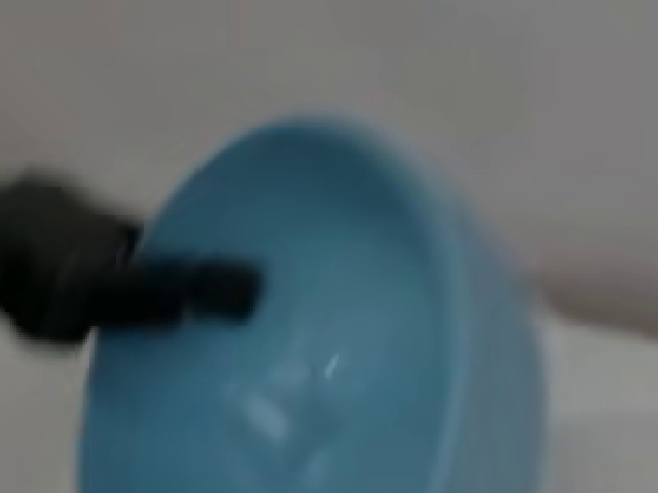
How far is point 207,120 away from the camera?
610mm

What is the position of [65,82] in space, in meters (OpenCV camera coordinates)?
(-0.162, -0.101, 0.645)

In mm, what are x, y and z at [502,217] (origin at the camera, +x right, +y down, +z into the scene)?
(88, -15, 536)

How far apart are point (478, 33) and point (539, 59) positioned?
2.9 cm

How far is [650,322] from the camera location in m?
0.528

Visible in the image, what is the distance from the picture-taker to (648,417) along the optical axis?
459 mm

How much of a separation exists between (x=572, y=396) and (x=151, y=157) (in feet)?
1.017

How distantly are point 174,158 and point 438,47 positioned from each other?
22.5 centimetres

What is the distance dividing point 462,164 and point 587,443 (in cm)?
14.8

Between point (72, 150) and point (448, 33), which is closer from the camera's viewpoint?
point (448, 33)

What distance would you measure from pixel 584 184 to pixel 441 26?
0.100m

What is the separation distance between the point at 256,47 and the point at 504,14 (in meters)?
0.144

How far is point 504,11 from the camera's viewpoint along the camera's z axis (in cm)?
45.7

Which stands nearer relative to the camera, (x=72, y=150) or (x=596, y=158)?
(x=596, y=158)

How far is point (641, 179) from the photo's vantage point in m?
0.475

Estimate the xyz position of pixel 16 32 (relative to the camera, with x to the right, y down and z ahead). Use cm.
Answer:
(-18.5, -12.7, 62.5)

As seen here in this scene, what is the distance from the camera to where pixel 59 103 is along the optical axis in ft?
2.165

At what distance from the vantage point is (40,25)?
613 mm

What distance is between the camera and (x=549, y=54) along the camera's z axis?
1.505ft

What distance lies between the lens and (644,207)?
48.4 cm
